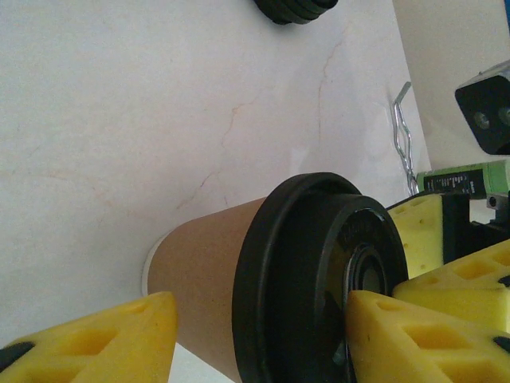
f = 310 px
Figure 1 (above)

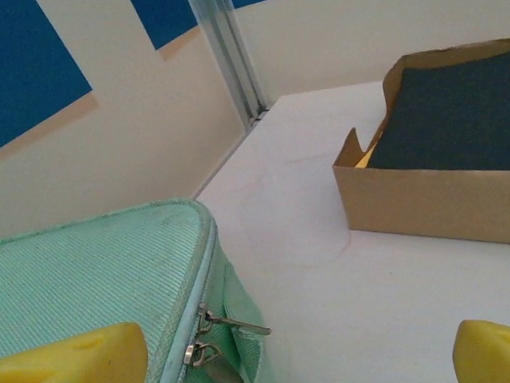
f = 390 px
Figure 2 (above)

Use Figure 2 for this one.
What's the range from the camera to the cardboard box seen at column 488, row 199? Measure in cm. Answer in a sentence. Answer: It's about 22.3 cm away.
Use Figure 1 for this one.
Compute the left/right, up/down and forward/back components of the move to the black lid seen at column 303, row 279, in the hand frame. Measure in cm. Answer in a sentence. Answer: Travel 1.1 cm to the right, 1.5 cm up and 0.5 cm back.
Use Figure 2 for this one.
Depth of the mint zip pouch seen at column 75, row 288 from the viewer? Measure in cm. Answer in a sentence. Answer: I'd say 18.4 cm.
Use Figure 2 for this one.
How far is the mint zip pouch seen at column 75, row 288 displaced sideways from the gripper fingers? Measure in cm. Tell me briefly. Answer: Approximately 10.6 cm to the left.
